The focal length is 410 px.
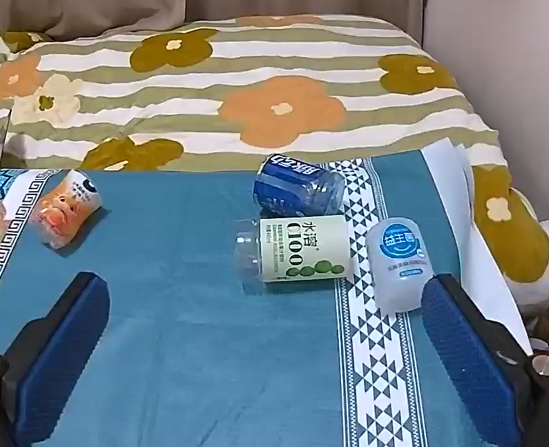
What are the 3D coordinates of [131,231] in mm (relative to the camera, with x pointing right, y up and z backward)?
(-168, -12, -461)

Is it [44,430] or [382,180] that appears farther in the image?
[382,180]

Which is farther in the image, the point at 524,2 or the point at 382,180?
the point at 524,2

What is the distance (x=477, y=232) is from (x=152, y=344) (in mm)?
331

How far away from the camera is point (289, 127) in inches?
34.50

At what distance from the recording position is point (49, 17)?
1.329 metres

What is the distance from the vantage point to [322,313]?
387mm

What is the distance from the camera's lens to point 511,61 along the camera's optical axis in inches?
34.03

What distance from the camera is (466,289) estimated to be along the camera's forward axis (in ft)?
1.163

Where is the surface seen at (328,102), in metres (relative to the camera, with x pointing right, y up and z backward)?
(0.129, 0.284, -0.929)

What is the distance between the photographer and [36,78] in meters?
1.079

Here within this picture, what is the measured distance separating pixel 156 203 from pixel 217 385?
0.245 meters

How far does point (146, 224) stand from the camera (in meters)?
0.467

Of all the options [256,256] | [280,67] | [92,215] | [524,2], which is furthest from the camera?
[280,67]

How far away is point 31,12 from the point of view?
127.2 centimetres

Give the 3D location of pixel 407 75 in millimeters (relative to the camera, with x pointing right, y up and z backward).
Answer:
(361, 384, -991)

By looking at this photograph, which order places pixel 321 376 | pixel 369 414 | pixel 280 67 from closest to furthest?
pixel 369 414 → pixel 321 376 → pixel 280 67

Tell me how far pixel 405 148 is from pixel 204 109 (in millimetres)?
476

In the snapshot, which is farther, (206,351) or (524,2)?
(524,2)

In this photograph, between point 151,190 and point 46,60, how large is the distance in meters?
0.993

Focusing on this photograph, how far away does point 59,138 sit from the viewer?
898 mm

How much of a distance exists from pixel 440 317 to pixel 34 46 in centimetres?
161.6

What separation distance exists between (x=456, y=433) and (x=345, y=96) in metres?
0.815
